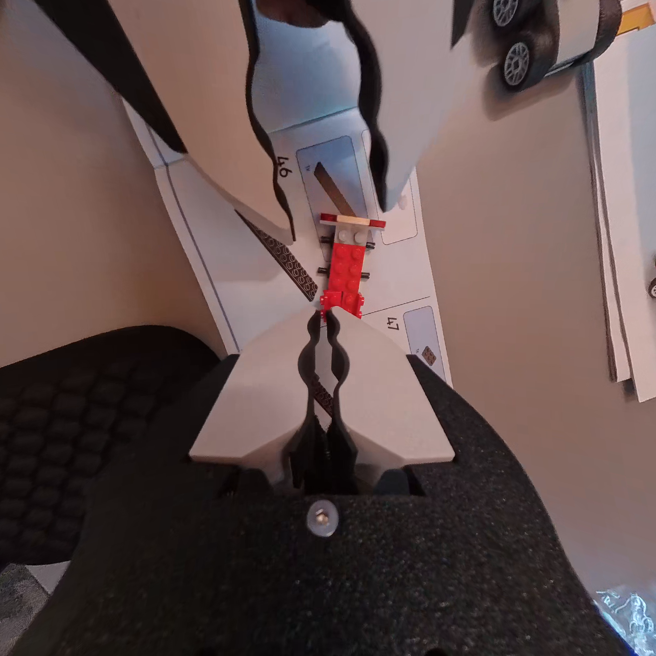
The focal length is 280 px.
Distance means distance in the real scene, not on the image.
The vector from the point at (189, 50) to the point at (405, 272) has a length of 12.3 cm.
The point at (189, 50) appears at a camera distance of 6.5 cm.
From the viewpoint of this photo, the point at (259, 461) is 6.5 cm away.
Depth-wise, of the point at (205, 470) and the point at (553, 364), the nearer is the point at (205, 470).
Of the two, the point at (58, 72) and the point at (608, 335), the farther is the point at (608, 335).
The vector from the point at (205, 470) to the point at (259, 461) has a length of 1.2 cm.
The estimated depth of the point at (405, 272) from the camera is 15.5 cm.
